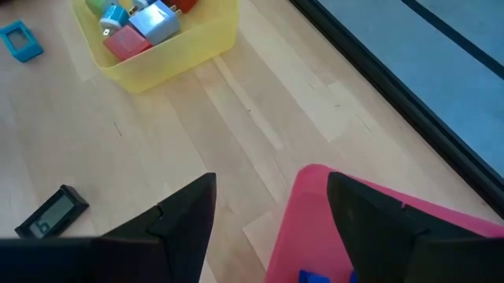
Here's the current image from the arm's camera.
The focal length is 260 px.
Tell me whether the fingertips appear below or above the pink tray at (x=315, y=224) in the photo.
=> above
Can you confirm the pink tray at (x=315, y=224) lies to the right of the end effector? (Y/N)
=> Y
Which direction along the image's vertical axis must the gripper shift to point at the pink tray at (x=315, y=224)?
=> down
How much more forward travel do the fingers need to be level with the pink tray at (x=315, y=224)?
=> 13.1 cm
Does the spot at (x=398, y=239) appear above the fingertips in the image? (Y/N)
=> N
